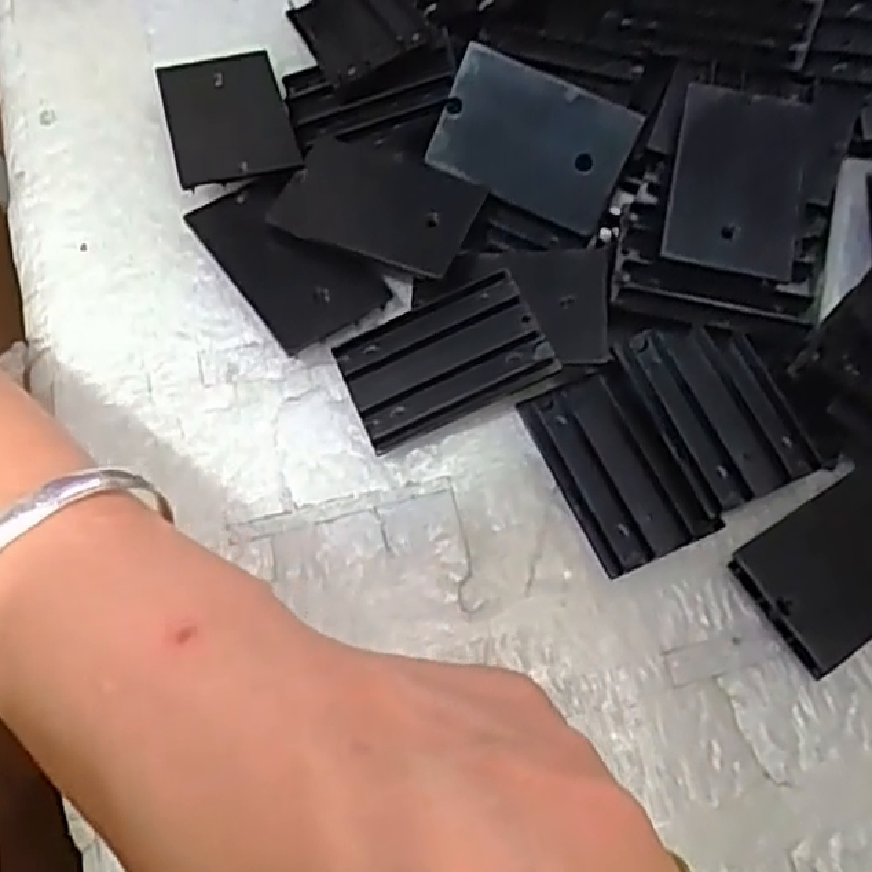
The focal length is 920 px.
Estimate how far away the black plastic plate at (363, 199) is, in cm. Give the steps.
Endpoints: (292, 176), (467, 234)
True size: about 5.4 cm
Size in the image = sqrt((467 - 292)^2 + (234 - 176)^2) = 184 px
Distance from the camera = focal length * true size / size in the image = 920 * 5.4 / 184 = 27.0 cm
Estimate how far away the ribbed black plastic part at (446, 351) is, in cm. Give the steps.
Endpoints: (354, 405), (537, 321)
True size: about 5.5 cm
Size in the image = sqrt((537 - 354)^2 + (405 - 321)^2) = 201 px
Distance from the camera = focal length * true size / size in the image = 920 * 5.5 / 201 = 25.2 cm
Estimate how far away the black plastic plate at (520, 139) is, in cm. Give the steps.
Endpoints: (446, 103), (618, 177)
True size: about 5.4 cm
Size in the image = sqrt((618 - 446)^2 + (177 - 103)^2) = 187 px
Distance from the camera = focal length * true size / size in the image = 920 * 5.4 / 187 = 26.6 cm
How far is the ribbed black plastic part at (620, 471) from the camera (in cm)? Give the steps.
Endpoints: (568, 381), (665, 555)
True size: about 5.4 cm
Size in the image = sqrt((665 - 568)^2 + (555 - 381)^2) = 199 px
Distance from the camera = focal length * true size / size in the image = 920 * 5.4 / 199 = 25.0 cm
